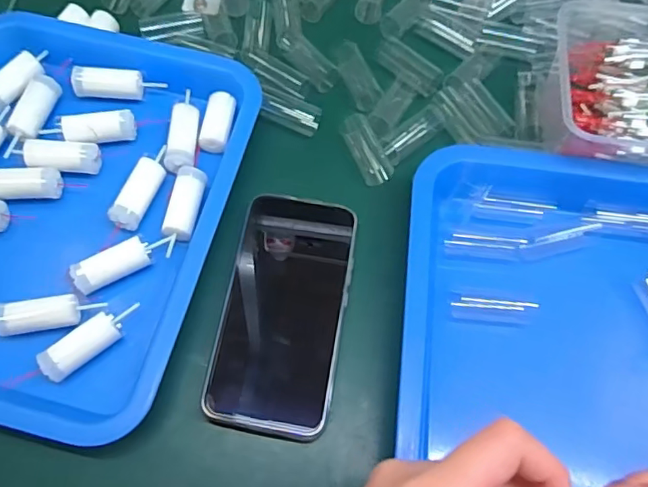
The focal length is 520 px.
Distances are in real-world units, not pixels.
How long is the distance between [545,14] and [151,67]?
304 millimetres

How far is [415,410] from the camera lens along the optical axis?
289mm

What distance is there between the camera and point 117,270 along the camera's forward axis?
329 millimetres

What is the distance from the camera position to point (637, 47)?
0.406 meters

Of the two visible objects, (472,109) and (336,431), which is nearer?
(336,431)

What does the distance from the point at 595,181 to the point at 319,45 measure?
226 mm

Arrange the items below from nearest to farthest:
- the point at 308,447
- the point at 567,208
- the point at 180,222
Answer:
the point at 308,447 → the point at 180,222 → the point at 567,208

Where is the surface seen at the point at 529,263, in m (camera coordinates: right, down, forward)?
(0.139, 0.017, 0.371)

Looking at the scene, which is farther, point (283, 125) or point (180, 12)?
point (180, 12)

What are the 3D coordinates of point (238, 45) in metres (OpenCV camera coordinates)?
(-0.068, -0.149, 0.426)

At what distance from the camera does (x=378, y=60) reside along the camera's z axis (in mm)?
432

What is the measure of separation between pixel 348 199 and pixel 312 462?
181 millimetres

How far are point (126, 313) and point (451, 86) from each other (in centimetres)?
29.0

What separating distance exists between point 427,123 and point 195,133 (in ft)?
0.557

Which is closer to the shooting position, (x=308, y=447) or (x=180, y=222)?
(x=308, y=447)

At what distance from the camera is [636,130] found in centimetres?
37.9

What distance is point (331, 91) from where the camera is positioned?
417mm

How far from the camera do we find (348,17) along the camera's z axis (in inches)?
17.86

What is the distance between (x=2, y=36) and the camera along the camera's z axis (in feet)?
1.288

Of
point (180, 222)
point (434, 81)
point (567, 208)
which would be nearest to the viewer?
point (180, 222)

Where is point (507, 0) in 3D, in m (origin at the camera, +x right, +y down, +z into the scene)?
(0.139, -0.184, 0.451)

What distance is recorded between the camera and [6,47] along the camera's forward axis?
1.282 feet

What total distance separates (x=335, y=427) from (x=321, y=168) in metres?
0.183
